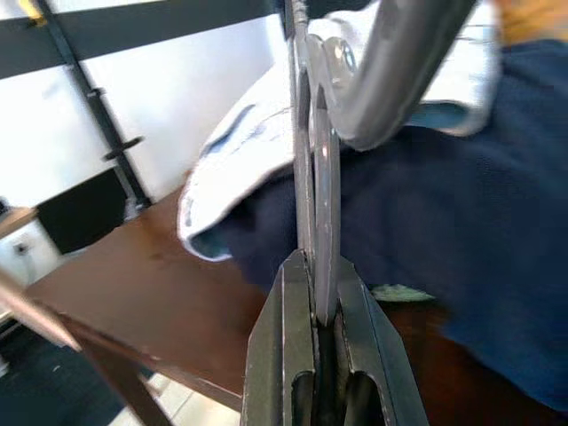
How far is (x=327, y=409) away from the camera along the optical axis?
7.1cm

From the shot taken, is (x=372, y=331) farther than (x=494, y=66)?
No

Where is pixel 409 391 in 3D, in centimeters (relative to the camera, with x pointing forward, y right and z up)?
(6.3, 2.2, -3.2)

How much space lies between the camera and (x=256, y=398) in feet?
0.20

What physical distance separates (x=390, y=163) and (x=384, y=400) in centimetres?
17.7

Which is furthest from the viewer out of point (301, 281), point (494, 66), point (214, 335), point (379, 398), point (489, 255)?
point (214, 335)

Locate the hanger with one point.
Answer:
[314, 169]

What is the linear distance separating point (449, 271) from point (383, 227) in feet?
0.13

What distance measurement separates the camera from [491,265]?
18.2cm

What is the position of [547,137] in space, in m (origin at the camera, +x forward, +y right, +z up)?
(0.218, 0.158, 0.042)

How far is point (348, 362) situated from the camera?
0.07m

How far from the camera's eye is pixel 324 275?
0.244 ft

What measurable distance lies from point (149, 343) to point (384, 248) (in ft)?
0.90

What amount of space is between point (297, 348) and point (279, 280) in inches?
0.79

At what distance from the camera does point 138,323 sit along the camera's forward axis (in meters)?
0.39

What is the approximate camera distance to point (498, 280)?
0.18m

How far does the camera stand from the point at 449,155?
0.21 meters

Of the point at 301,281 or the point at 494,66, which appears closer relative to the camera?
the point at 301,281
